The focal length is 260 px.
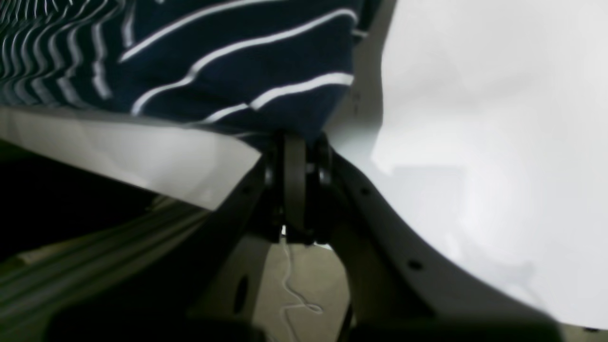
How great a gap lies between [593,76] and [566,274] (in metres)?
0.115

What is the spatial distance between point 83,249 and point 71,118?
163 millimetres

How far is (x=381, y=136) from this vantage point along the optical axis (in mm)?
176

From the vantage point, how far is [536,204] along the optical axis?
0.500 feet

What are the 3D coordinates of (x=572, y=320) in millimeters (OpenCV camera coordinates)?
(170, 95, 161)

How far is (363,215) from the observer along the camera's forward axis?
70mm

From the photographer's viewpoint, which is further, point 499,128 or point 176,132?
point 176,132

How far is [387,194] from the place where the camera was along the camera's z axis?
0.607ft

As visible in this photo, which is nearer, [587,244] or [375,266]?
[375,266]

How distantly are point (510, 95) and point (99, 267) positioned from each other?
1.377ft

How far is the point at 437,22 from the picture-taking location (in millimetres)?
146

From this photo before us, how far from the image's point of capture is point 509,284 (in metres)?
0.170

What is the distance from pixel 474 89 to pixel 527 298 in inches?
5.54

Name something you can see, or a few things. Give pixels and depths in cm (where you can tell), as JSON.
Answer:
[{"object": "table", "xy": [475, 118], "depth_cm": 15.2}, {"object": "t-shirt", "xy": [214, 62]}]

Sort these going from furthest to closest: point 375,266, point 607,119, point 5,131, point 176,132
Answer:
point 5,131
point 176,132
point 607,119
point 375,266

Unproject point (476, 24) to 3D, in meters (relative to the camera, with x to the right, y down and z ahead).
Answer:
(0.093, -0.080, 0.140)

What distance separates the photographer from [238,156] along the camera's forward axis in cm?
22.6

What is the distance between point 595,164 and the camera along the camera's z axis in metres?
0.137
